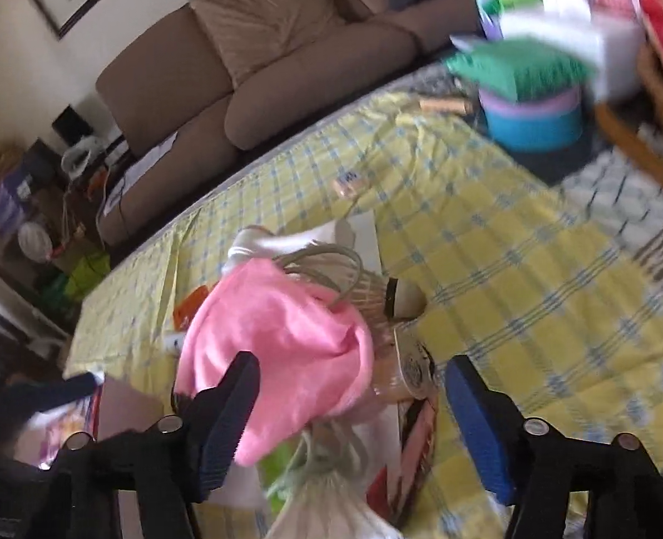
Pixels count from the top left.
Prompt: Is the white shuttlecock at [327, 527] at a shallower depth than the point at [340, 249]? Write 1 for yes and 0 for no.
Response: 1

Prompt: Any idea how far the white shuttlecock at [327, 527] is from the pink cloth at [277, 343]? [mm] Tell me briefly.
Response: ~108 mm

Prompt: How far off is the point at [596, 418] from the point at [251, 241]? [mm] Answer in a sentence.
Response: My estimate is 308 mm.

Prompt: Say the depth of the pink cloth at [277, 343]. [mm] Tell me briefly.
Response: Roughly 198 mm.

